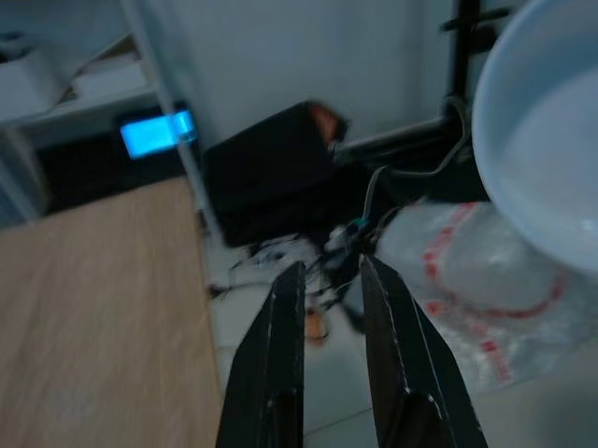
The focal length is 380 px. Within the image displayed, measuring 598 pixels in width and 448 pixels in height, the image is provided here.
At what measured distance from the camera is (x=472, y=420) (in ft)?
0.202

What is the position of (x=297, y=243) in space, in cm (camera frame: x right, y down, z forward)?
(-1.8, 6.6, 116.9)

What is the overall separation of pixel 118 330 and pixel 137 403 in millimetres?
68

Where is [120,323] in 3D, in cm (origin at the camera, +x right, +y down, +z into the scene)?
(-14.1, 7.8, 29.1)

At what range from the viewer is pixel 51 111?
1048mm

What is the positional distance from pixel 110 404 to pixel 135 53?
112.1cm

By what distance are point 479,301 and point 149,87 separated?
1043mm

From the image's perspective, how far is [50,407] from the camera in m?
0.246

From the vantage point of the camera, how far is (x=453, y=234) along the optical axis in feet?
2.926

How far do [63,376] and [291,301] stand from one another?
0.260 m

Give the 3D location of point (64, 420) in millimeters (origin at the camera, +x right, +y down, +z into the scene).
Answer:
(-150, 125, 237)

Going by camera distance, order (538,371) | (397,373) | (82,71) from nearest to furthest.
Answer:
(397,373), (538,371), (82,71)

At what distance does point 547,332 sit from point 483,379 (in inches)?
7.04

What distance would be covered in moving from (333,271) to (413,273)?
0.221m

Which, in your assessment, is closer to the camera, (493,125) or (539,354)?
(493,125)

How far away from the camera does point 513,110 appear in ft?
0.724

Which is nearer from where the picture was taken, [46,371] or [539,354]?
[46,371]

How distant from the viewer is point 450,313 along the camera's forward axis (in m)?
0.896

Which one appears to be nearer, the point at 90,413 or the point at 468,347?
the point at 90,413

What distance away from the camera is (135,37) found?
100.6 cm

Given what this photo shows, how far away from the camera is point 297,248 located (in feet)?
3.762

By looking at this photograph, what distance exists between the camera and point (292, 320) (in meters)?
0.078

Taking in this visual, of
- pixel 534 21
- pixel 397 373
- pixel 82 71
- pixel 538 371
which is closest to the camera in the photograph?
pixel 397 373
